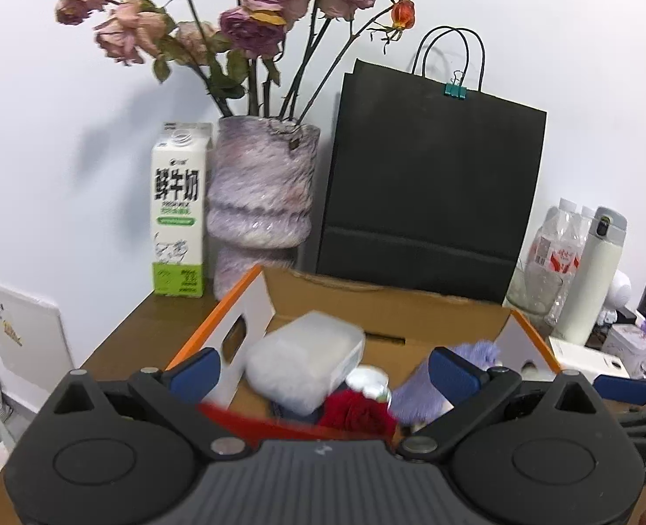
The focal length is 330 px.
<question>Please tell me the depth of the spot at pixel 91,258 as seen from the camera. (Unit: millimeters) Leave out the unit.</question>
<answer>524</answer>
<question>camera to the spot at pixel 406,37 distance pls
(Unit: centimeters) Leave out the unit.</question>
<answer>39.0</answer>
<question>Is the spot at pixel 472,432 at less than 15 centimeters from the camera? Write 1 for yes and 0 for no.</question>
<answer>1</answer>
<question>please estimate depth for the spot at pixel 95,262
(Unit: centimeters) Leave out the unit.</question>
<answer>52.6</answer>
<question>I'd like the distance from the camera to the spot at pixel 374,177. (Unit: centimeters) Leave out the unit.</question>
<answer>36.2</answer>
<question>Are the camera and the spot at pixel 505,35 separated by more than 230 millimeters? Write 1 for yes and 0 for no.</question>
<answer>1</answer>
